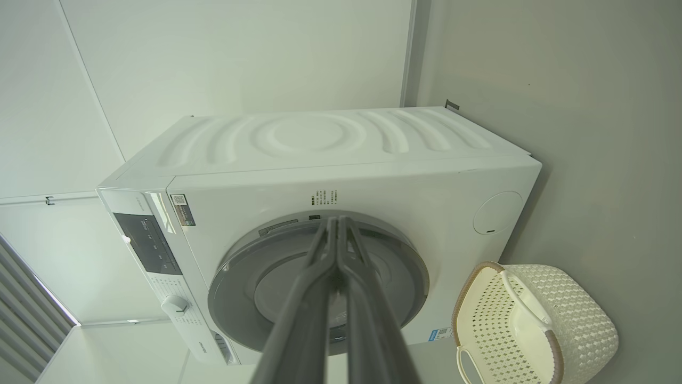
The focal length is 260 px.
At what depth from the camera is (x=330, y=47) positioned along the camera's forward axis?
2.785 ft

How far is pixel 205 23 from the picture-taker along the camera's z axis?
0.75 meters

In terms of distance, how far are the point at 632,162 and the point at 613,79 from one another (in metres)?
0.11

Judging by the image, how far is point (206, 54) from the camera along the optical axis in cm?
79.3

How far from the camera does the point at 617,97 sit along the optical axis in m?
0.32

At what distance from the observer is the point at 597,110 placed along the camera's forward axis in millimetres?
341

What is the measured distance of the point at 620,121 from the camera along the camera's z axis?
0.32m

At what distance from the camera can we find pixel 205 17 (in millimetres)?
749

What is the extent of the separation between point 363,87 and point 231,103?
1.455 feet

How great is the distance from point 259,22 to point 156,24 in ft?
0.94

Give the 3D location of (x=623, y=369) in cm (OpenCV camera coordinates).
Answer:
(40.3, 25.6, 34.1)

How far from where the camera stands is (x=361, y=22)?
83.2cm

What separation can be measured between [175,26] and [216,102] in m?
0.23

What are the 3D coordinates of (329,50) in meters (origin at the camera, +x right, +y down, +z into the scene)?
(-0.029, -0.448, 0.853)

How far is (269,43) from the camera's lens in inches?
31.97

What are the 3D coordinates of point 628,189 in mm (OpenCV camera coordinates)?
(366, 1, 314)
